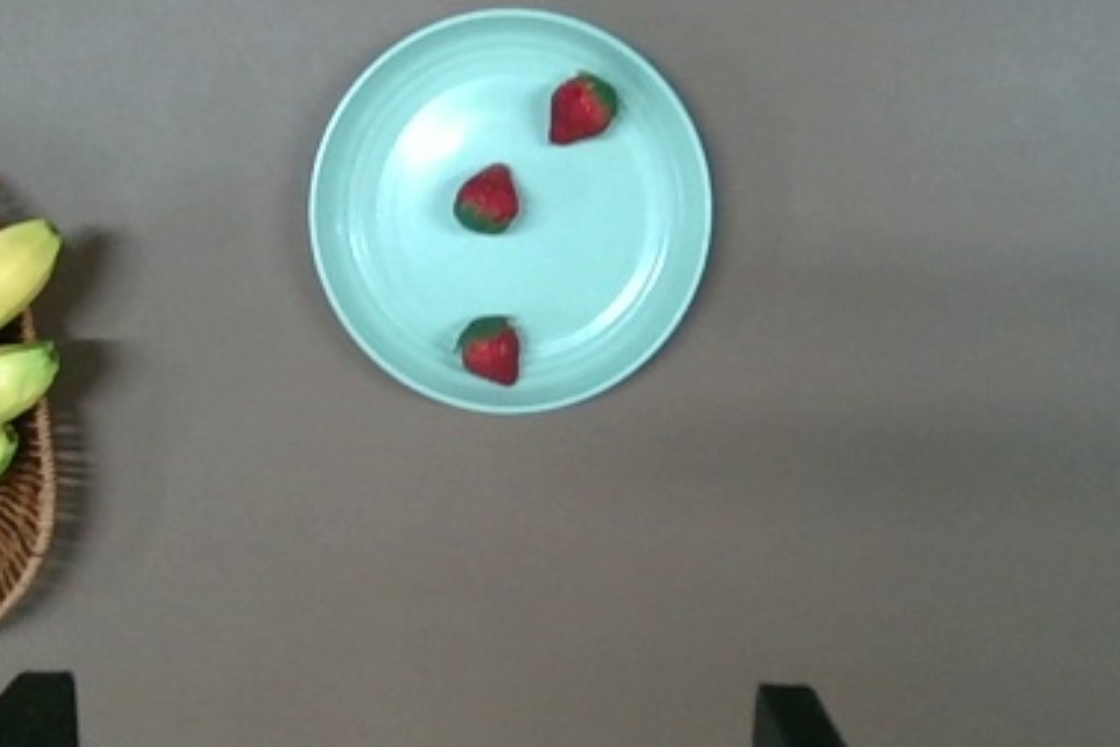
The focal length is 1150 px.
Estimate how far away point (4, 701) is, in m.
0.140
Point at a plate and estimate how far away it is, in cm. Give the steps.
Position in the image: (594, 271)
Endpoints: (509, 10), (509, 413)
Span in pixels = 413 - 10 = 403 px
True span ≈ 20.0 cm
Distance = focal length · true span / span in pixels = 1150 · 20.0 / 403 = 57.1 cm
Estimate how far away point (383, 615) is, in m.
0.625
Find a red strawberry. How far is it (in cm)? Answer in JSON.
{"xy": [490, 345], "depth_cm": 57.2}
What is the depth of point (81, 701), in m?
0.642
